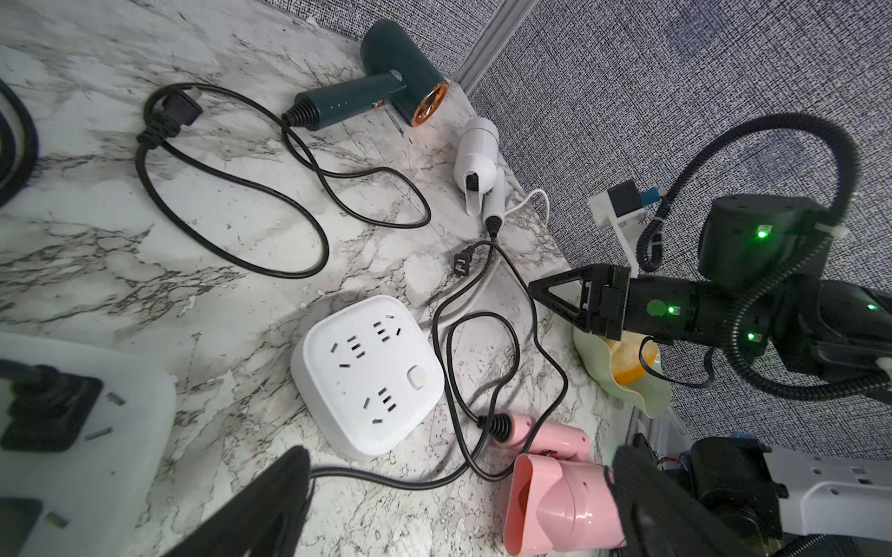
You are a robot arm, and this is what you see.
> Is the list [the white socket block at (367, 372), the black plug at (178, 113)] already sorted by image x from largest to smallest, with x growing rightward?
yes
> Dragging a cursor across the photo from the left edge to the right edge, which would it pass first, the white socket block at (367, 372) or the pink blow dryer?
the white socket block
> If you stood behind the lens, would the pink blow dryer be on your right compared to the black plug?
yes
